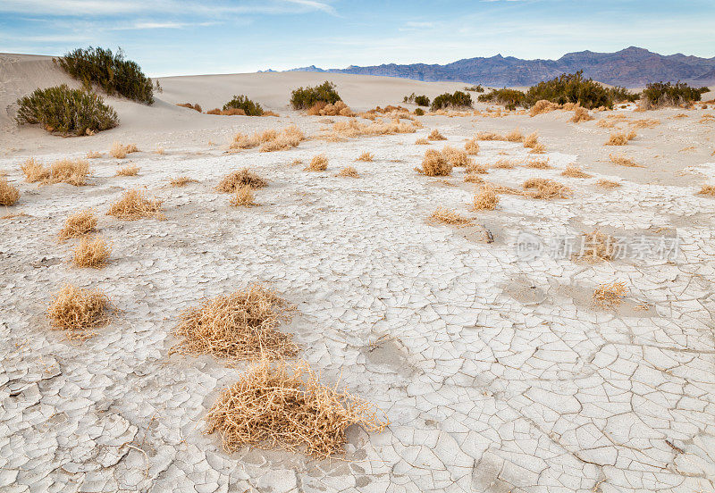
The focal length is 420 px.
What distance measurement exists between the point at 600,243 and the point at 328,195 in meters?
4.19

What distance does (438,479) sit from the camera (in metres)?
2.16

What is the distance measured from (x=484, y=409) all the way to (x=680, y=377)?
4.71 ft

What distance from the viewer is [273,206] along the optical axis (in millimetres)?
6656

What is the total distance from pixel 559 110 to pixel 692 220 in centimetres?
1578

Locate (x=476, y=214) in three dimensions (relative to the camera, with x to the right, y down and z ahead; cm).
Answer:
(178, -47, 624)

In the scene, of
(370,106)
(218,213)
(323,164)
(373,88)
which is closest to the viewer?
(218,213)

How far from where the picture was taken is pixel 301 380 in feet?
8.52

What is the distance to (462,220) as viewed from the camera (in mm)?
5898

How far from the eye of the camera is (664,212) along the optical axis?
613 centimetres

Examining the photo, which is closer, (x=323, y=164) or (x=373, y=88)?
(x=323, y=164)

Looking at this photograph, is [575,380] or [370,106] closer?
[575,380]

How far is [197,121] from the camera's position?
17000 mm

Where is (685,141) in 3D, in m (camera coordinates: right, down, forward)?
(9.02, -2.88, 11.48)

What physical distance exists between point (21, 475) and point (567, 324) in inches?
148

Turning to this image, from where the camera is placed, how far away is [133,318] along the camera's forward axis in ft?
11.6

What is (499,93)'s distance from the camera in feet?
110

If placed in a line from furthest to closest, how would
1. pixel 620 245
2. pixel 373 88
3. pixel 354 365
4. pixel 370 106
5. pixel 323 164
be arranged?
pixel 373 88
pixel 370 106
pixel 323 164
pixel 620 245
pixel 354 365

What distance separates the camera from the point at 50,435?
232 cm

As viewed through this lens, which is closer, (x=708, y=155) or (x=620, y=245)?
(x=620, y=245)

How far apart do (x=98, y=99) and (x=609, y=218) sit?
53.9 ft

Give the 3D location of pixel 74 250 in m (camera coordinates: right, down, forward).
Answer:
(-3.08, 0.04, 4.55)

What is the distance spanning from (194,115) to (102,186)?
37.8 ft
